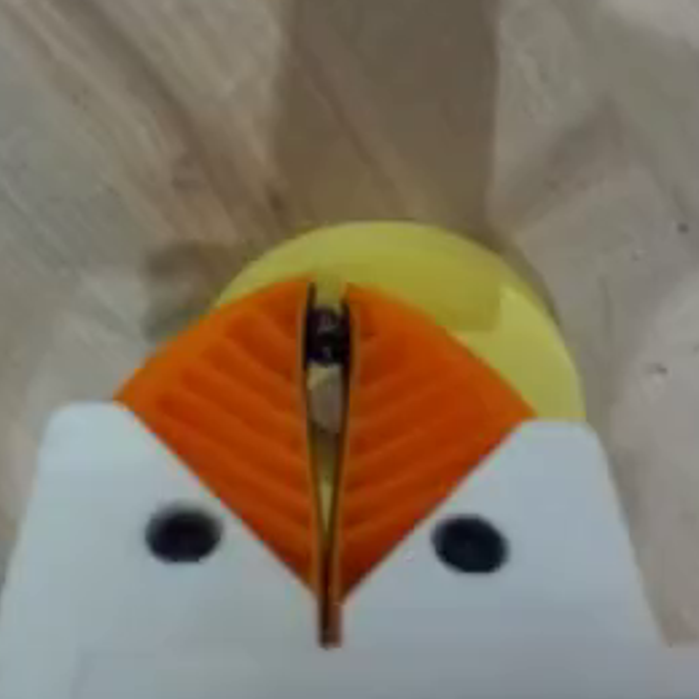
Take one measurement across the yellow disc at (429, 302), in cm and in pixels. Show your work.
Physical size ≈ 6.4 cm
Edges: (273, 250), (569, 349)
Apparent size = √((569 − 273)² + (349 − 250)²) = 312 px
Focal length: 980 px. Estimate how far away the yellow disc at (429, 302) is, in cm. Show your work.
Depth = focal length × physical size / apparent size = 980 × 6.4 / 312 = 20.1 cm
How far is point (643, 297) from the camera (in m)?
0.217
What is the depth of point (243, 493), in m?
0.146
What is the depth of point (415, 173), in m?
0.206
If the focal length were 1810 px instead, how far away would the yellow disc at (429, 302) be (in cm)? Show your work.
Depth = focal length × physical size / apparent size = 1810 × 6.4 / 312 = 37.1 cm
